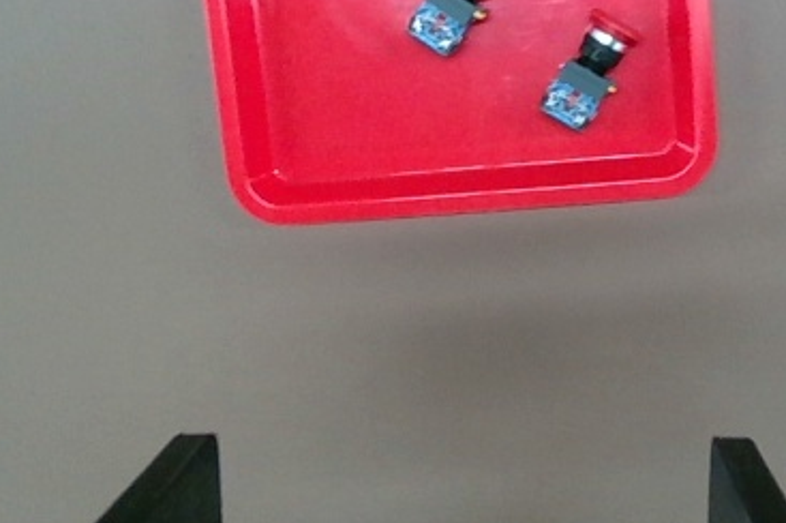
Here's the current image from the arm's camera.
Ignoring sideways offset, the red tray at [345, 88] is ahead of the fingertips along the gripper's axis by 42.5cm.
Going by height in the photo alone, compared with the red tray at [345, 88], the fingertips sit lower.
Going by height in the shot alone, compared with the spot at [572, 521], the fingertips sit higher.
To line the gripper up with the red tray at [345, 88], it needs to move 11.3cm to the left.
